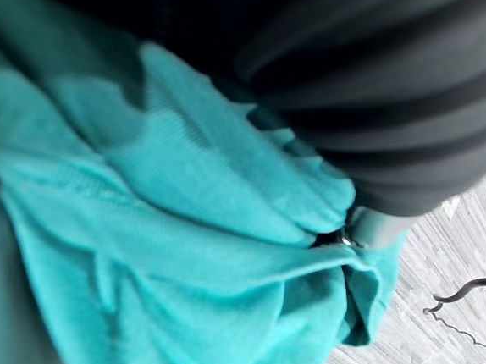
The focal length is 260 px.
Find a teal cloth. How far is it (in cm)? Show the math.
Location: (166, 218)
Edge pixels: (51, 337), (212, 85)
Apparent size = sqrt((212 - 51)^2 + (337 - 85)^2) = 299 px
Actual size: about 8.9 cm
Depth = focal length * actual size / apparent size = 260 * 8.9 / 299 = 7.7 cm
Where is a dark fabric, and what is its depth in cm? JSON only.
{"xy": [377, 75], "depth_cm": 5.9}
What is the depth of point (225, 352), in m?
0.087
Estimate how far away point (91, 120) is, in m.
0.071
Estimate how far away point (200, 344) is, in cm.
8.6
